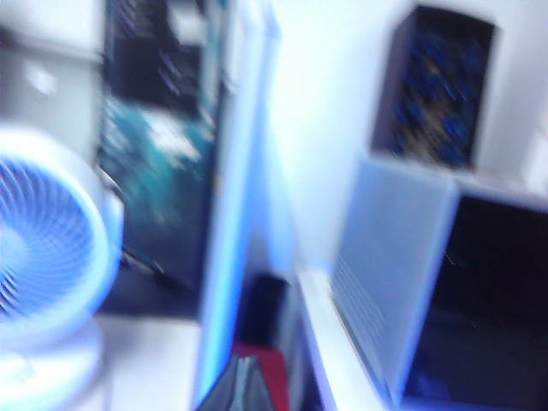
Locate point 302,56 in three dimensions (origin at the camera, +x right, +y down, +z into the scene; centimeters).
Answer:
(5.2, -36.4, 94.8)

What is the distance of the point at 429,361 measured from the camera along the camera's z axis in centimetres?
42.1

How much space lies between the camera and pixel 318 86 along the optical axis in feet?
3.172

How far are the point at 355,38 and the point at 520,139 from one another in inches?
17.49

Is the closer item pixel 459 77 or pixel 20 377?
pixel 20 377

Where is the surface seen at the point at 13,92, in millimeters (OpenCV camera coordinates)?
(-590, -250, 857)

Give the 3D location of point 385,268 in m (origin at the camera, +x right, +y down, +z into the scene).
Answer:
(0.133, 0.079, 0.494)

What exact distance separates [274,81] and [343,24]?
21.2 centimetres

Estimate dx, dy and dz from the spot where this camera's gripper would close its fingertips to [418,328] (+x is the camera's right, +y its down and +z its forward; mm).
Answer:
(153, 90, 315)

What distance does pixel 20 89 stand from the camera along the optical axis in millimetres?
856

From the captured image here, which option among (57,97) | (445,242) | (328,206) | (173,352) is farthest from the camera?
(328,206)

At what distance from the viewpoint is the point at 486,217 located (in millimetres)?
388

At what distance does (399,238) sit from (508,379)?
0.646ft

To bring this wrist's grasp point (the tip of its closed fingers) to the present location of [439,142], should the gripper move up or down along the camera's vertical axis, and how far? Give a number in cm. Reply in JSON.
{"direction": "up", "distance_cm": 18.7}

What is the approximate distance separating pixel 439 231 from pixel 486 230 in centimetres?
5.0

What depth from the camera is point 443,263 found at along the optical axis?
15.57 inches

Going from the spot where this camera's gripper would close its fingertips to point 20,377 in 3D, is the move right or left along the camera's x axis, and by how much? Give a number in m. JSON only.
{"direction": "left", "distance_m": 0.268}

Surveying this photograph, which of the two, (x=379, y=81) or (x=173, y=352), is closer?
(x=173, y=352)

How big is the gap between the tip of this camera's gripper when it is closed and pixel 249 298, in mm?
916

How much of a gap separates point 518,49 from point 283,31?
56.3 centimetres

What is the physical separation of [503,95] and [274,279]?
2.405 feet

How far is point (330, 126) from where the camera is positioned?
990 millimetres

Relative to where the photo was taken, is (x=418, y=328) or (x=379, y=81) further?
(x=379, y=81)

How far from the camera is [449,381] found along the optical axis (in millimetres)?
432

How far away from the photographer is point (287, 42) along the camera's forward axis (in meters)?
0.939

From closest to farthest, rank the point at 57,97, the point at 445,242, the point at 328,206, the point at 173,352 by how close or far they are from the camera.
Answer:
the point at 445,242 → the point at 173,352 → the point at 57,97 → the point at 328,206

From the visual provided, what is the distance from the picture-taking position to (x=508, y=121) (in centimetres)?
93.1
